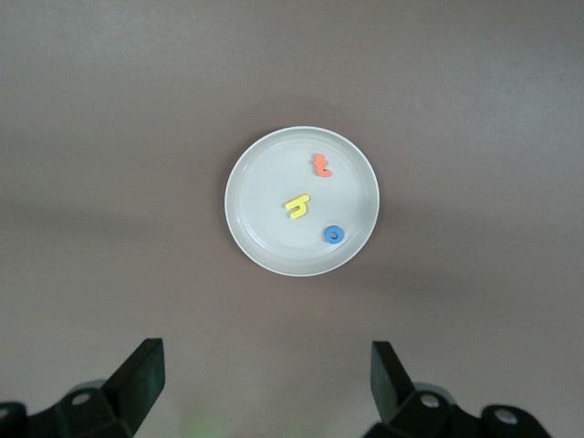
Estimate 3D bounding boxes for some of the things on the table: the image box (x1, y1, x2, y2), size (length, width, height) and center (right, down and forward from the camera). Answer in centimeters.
white plate: [224, 127, 380, 276], [19.4, 19.3, 1.9], [1.3, -1.9, 46.7] cm

